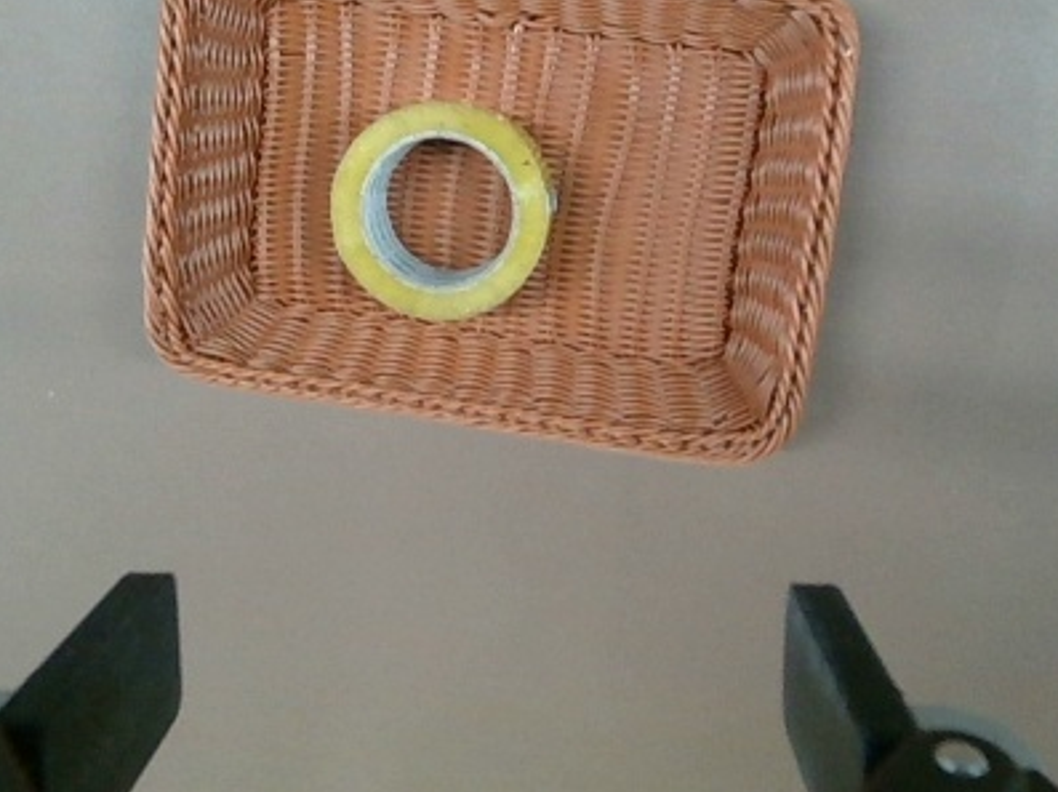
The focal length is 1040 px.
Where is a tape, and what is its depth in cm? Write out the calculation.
Position in the image: (430, 292)
Endpoints: (335, 175), (545, 245)
Apparent size = √((545 - 335)² + (245 - 175)²) = 221 px
Real size ≈ 11.7 cm
Distance = focal length × real size / apparent size = 1040 × 11.7 / 221 = 55.1 cm
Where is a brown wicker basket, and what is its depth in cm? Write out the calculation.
Position in the image: (680, 92)
Endpoints: (155, 138), (832, 228)
Apparent size = √((832 - 155)² + (228 - 138)²) = 683 px
Real size ≈ 34.5 cm
Distance = focal length × real size / apparent size = 1040 × 34.5 / 683 = 52.5 cm
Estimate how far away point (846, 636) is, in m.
0.131
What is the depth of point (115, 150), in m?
0.593
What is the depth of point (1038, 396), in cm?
57.0
